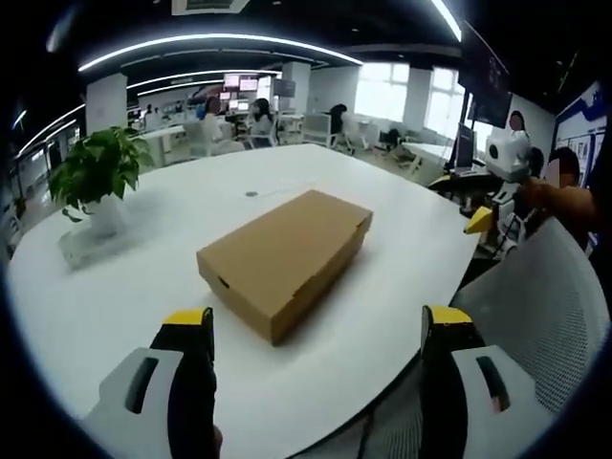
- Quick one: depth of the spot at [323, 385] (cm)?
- Around 20.0 cm.
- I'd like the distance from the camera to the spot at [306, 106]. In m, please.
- I'd estimate 5.973 m.
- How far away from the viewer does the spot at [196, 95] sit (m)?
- The spot at [196, 95] sits about 4.629 m away.
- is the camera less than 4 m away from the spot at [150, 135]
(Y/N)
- Y
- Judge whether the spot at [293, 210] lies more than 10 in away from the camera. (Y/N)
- Y
